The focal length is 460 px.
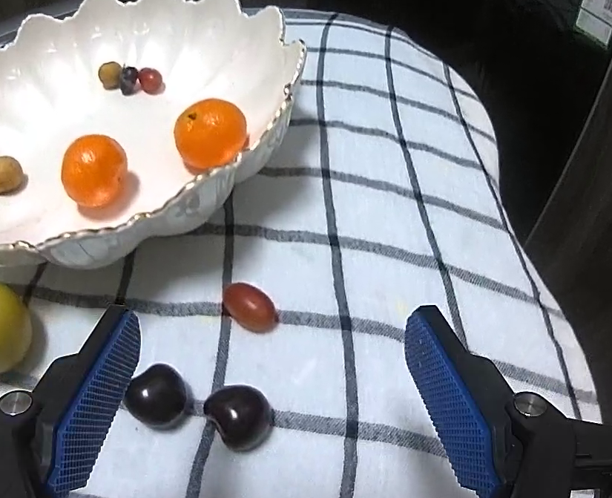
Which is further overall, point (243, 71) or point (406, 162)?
point (243, 71)

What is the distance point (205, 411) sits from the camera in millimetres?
184

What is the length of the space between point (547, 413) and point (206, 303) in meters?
0.183

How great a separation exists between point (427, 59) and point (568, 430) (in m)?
0.378

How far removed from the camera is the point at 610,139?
38.4 cm

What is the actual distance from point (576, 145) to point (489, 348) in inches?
13.39

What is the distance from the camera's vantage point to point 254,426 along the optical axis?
0.176 meters

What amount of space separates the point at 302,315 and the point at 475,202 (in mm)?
130

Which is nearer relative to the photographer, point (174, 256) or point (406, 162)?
point (174, 256)

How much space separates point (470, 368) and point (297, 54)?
0.221m

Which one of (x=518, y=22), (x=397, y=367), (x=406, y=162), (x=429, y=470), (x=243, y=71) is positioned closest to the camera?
(x=429, y=470)

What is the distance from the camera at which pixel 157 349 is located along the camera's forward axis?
0.702 feet

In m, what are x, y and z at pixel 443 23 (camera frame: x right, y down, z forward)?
(0.187, -0.291, 0.532)

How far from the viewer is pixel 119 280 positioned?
239 mm

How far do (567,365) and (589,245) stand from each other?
1.085 ft

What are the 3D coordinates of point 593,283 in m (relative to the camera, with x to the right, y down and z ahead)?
(0.347, 0.053, 0.474)

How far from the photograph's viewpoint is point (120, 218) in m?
0.256

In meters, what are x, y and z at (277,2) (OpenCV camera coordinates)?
(-0.050, -0.482, 0.806)

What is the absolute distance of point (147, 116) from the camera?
0.318m

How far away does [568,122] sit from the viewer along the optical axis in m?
0.427

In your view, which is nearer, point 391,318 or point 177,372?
point 177,372

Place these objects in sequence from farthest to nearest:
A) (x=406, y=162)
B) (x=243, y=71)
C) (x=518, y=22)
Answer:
1. (x=518, y=22)
2. (x=243, y=71)
3. (x=406, y=162)

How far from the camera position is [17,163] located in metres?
0.260
